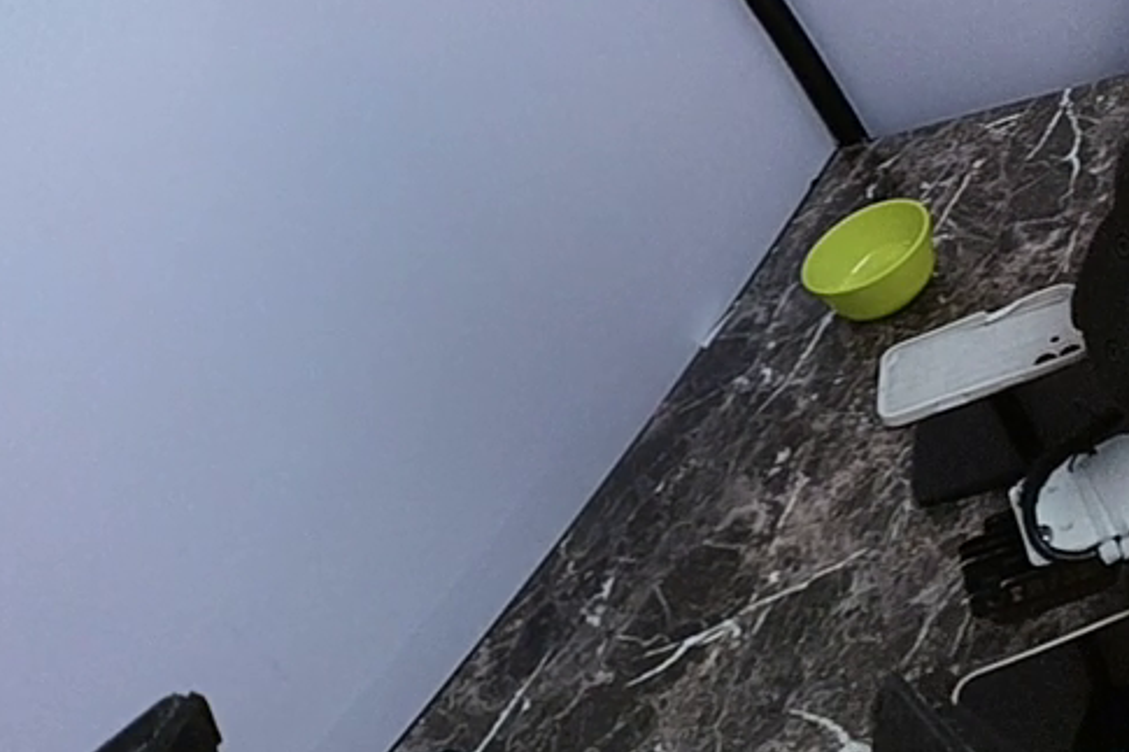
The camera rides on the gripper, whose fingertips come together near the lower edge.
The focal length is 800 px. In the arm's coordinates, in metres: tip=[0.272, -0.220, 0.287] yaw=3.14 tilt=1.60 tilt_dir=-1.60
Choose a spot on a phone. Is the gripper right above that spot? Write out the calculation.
Phone: pixel (1088, 701)
Going straight down, the gripper lands: below the picture
Gap right in the picture ≈ 0.086 m
Gap up in the picture ≈ 0.109 m
Picture right, in the arm's axes = (cos(yaw), sin(yaw)) = (cos(3.14), sin(3.14)) = (-1.000, 0.002)
Picture up, in the arm's axes = (-sin(yaw), cos(yaw)) = (-0.002, -1.000)
Move = gap right × picture right + gap up × picture up = 0.086 × (-1.000, 0.002) + 0.109 × (-0.002, -1.000) = (-0.086, -0.109) m
Target = tip + move = (0.272, -0.220) + (-0.086, -0.109) = (0.186, -0.329) m
Distance to move = √((-0.086)² + (-0.109)²) = 0.139 m
Lined up (within 0.02 m)? 0.139 ≥ 0.02, so no
